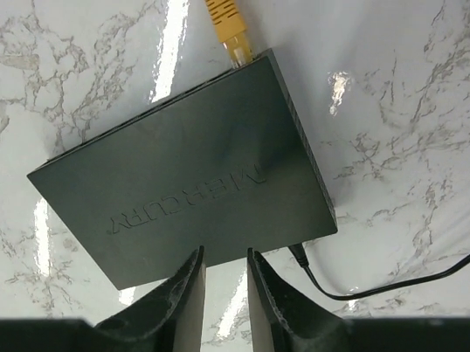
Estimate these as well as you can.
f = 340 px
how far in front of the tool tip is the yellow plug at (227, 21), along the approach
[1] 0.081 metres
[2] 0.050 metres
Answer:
1
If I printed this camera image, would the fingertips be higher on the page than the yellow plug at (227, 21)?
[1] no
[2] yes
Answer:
1
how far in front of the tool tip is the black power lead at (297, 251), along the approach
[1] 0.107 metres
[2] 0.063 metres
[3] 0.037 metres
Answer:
3
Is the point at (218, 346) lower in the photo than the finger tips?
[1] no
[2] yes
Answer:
2
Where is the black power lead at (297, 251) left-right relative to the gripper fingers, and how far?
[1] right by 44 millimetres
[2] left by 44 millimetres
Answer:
1
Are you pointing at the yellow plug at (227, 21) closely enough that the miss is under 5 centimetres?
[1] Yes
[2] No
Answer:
2
